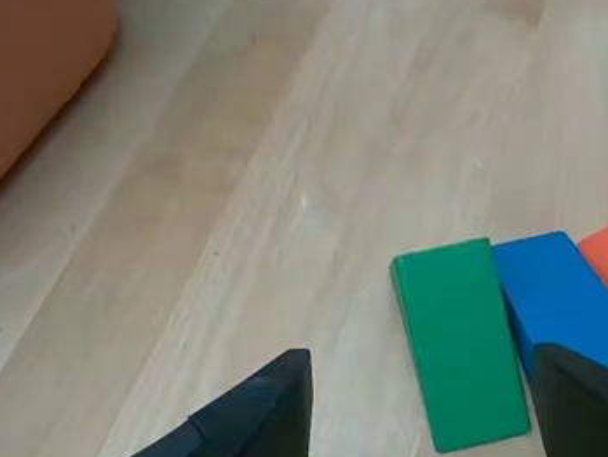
the green bar actual length ... 6.0 centimeters
width (the green bar) ... 3.0 centimeters
distance camera to the green bar ... 17.3 centimeters
